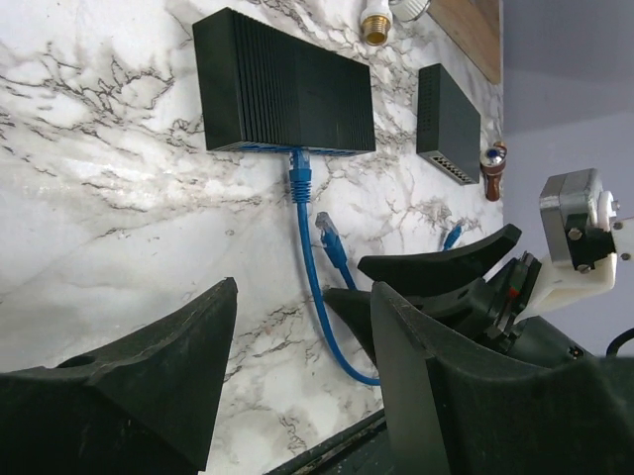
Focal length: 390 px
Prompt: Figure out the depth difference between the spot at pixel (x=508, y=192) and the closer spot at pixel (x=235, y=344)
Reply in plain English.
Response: 56.0 cm.

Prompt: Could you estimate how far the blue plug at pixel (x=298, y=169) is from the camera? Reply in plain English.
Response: The camera is 24.5 cm from the blue plug at pixel (x=298, y=169).

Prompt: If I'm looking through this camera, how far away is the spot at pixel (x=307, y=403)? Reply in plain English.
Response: Roughly 27.6 cm from the viewpoint.

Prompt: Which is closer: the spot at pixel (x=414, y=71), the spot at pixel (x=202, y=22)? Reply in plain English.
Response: The spot at pixel (x=202, y=22) is in front.

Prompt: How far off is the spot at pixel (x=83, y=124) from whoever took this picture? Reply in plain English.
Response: It's 16.1 cm away.

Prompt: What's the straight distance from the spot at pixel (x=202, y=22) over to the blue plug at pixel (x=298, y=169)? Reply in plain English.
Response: The distance is about 9.5 cm.

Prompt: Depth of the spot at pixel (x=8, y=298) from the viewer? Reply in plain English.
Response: That's 14.1 cm.

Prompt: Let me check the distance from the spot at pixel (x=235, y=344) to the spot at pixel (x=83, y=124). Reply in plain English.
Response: I'd say 13.6 cm.

